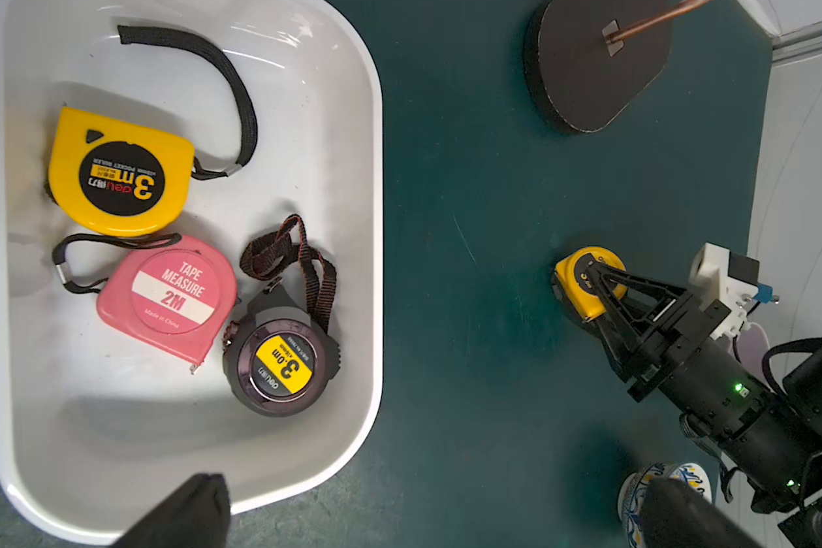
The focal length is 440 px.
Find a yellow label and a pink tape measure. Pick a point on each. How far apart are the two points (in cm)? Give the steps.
Yellow label: pixel (281, 358), depth ≈ 24.9 cm
Pink tape measure: pixel (167, 296), depth ≈ 23.2 cm
Offset across the image ≈ 6.4 cm
Depth offset = 24.9 − 23.2 = 1.7 cm
Total distance = √(offset across the image² + depth offset²) = √(6.4² + 1.7²) = 6.6 cm
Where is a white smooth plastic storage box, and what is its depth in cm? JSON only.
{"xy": [106, 424], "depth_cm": 23.5}
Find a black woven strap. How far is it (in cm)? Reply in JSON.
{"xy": [136, 34], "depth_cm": 22.8}
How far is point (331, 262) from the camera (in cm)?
29.4
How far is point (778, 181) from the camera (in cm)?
62.3
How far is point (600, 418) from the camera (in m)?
0.449
